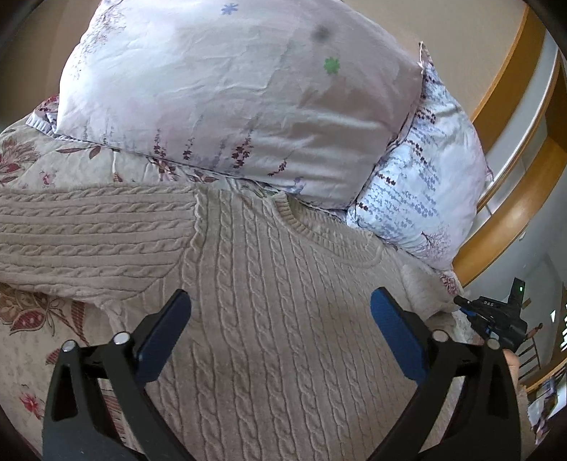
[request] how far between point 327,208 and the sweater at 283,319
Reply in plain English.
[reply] Around 23.3cm.
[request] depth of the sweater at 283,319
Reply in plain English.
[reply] It's about 18.2cm away.
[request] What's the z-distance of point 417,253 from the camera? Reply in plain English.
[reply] Maybe 41.9cm.
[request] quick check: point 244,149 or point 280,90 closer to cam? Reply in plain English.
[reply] Point 280,90 is the nearer one.
